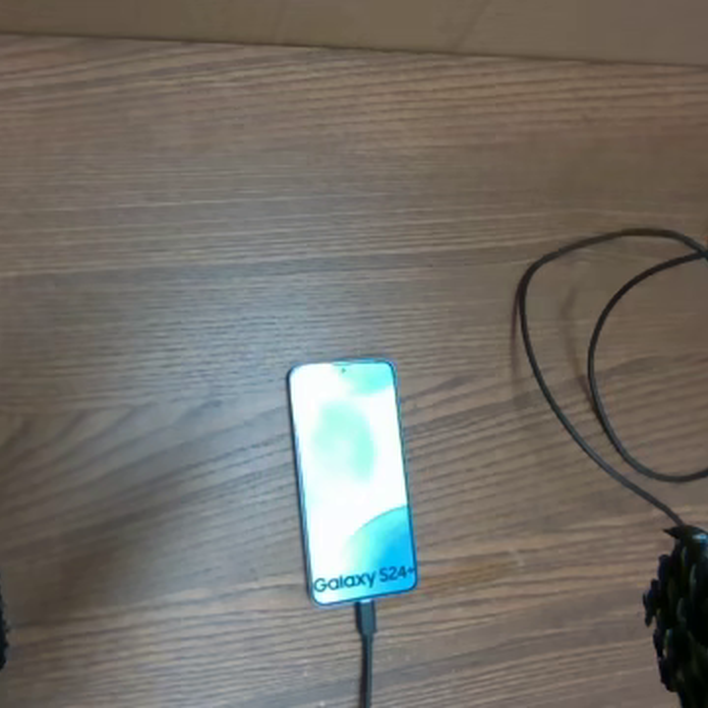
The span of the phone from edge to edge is 0.075 m.
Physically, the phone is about 0.158 m in length.
